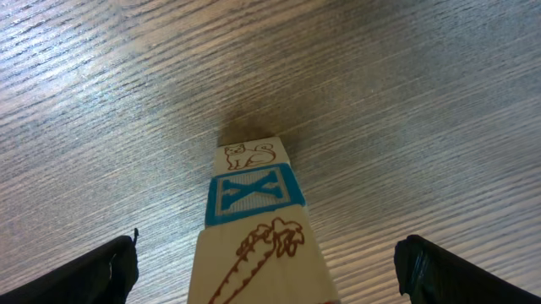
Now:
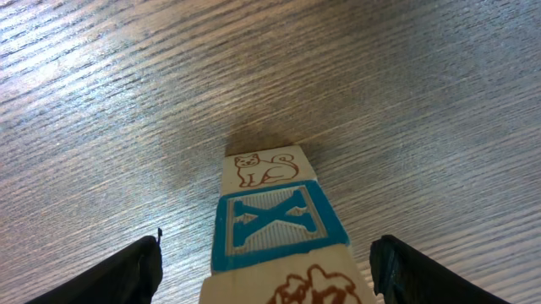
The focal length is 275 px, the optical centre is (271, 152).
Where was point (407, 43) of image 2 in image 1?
[366, 50]
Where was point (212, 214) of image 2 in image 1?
[206, 195]
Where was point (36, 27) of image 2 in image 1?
[60, 43]
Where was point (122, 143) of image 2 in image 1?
[131, 137]
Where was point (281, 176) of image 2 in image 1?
[261, 161]
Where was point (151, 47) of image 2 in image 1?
[154, 57]
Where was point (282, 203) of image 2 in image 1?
[260, 180]
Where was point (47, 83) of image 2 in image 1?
[68, 88]
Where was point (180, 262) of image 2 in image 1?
[181, 239]
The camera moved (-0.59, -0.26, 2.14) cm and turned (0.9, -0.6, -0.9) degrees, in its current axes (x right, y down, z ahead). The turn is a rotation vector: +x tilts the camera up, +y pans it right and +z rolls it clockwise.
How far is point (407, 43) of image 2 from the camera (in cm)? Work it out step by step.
Same point in image 1: (366, 50)
Lens distortion: small
Without the rotation = (366, 50) rotated by (-0.9, 0.6, 0.9) degrees = (370, 56)
Disparity in x = 370 − 407 = -37 px
Pixels from centre = 370 − 271 = 99 px
Depth = (focal length × move right − pixels from centre × move ahead) / disparity = (275 × (-0.59) − 99 × 2.14) / (-37) = (-162.25 − 211.86) / (-37) = -374.11 / (-37) = 10.1 cm
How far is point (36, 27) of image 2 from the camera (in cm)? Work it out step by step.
Same point in image 1: (60, 43)
Lens distortion: small
Without the rotation = (60, 43) rotated by (-0.9, 0.6, 0.9) degrees = (67, 46)
Disparity in x = 67 − 36 = 31 px
Pixels from centre = 67 − 271 = -204 px
Depth = (focal length × move right − pixels from centre × move ahead) / disparity = (275 × (-0.59) − (-204) × 2.14) / 31 = (-162.25 − (-436.56)) / 31 = 274.31 / 31 = 8.8 cm
